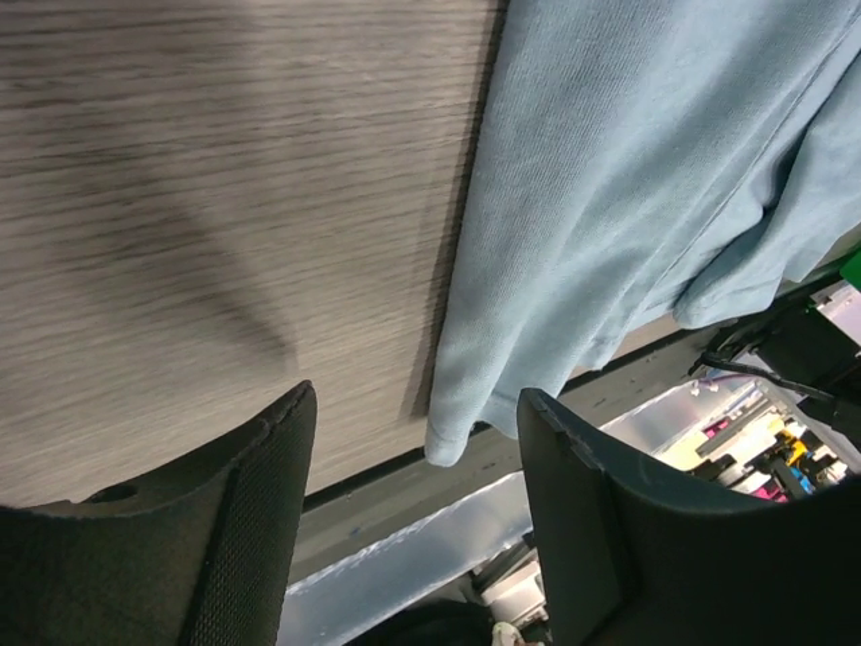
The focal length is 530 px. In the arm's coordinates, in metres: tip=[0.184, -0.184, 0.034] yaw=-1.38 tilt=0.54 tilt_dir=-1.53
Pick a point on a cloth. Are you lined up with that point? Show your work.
Cloth: at (667, 160)
Spot straight below the gripper: (380, 330)
Gap right in the picture ≈ 0.089 m
Gap up in the picture ≈ 0.038 m
Picture right, in the arm's axes = (cos(yaw), sin(yaw)) = (cos(-1.38), sin(-1.38)) = (0.190, -0.982)
Picture up, in the arm's axes = (-sin(yaw), cos(yaw)) = (0.982, 0.190)
Move = gap right * picture right + gap up * picture up = 0.089 * (0.190, -0.982) + 0.038 * (0.982, 0.190) = (0.054, -0.080) m
Target = tip + move = (0.184, -0.184) + (0.054, -0.080) = (0.238, -0.264) m
Distance to move = sqrt(0.054^2 + (-0.080)^2) = 0.097 m
Lined up (within 0.02 m)? 0.097 >= 0.02, so no
